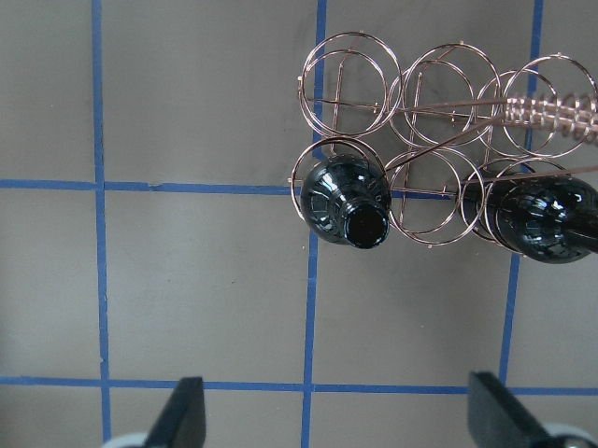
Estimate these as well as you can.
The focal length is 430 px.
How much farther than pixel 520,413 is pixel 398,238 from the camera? 15.1 in
